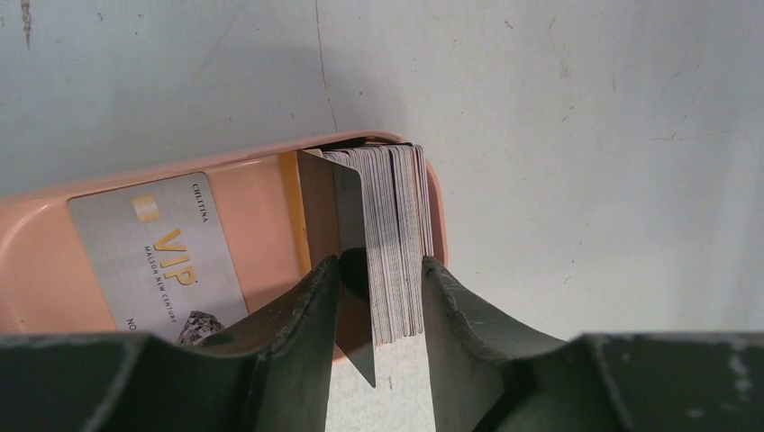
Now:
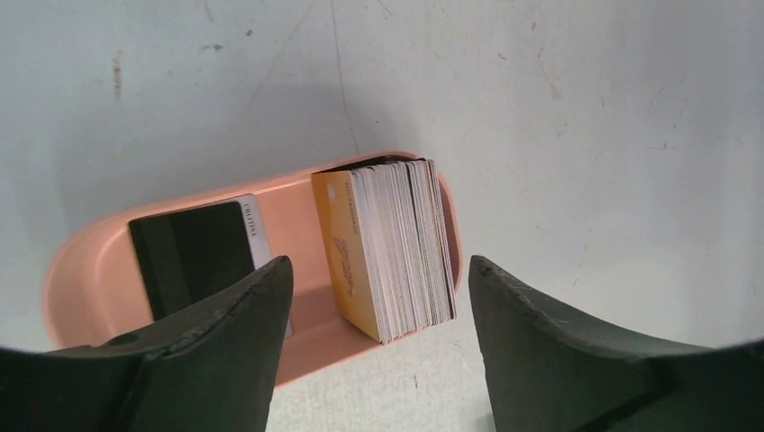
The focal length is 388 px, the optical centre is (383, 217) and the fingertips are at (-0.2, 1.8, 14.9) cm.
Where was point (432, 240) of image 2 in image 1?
[415, 236]
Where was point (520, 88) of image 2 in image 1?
[526, 63]
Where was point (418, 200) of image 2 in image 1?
[401, 190]
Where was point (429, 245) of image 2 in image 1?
[411, 241]
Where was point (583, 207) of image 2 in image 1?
[582, 200]
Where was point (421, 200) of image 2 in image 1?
[404, 190]
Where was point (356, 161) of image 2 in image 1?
[332, 141]
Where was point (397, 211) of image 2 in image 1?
[376, 203]
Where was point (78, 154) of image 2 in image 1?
out of view
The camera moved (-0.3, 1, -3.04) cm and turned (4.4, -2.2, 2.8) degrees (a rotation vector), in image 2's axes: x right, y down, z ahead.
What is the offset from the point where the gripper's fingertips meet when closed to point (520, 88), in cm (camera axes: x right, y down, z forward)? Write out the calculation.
Match in image 1: (526, 63)
Lens distortion: small
With the camera's turn undone = (526, 63) rotated by (-4.4, 2.2, -2.8) degrees = (532, 88)
Parallax in x = 532 − 520 = 12 px
Pixels from centre = 532 − 383 = 149 px
Depth = (focal length × move right − pixels from centre × move ahead) / parallax = (388 × (-0.3) − 149 × (-3.04)) / 12 = (-116.4 − (-452.96)) / 12 = 336.56 / 12 = 28.0 cm
Right of the camera = (x − centre x) × depth / focal length = (520 − 383) × 28.0 / 388 = 9.9 cm
Down from the camera = (y − centre y) × depth / focal length = (88 − 217) × 28.0 / 388 = -9.3 cm
From the fingertips = (right, down, depth) − fingertips = (9.9, -9.3, 28.0) − (-0.2, 1.8, 14.9) = (10.1, -11.1, 13.1) cm
Between the fingers? no
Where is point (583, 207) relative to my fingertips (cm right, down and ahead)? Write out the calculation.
Match in image 1: (582, 200)
Lens distortion: small
With the camera's turn undone = (582, 200) rotated by (-4.4, 2.2, -2.8) degrees = (601, 219)
Parallax in x = 601 − 583 = 18 px
Pixels from centre = 601 − 383 = 218 px
Depth = (focal length × move right − pixels from centre × move ahead) / parallax = (388 × (-0.3) − 218 × (-3.04)) / 18 = (-116.4 − (-662.72)) / 18 = 546.32 / 18 = 30.4 cm
Right of the camera = (x − centre x) × depth / focal length = (583 − 383) × 30.4 / 388 = 15.7 cm
Down from the camera = (y − centre y) × depth / focal length = (207 − 217) × 30.4 / 388 = -0.8 cm
From the fingertips = (right, down, depth) − fingertips = (15.7, -0.8, 30.4) − (-0.2, 1.8, 14.9) = (15.9, -2.6, 15.5) cm
Between the fingers? no
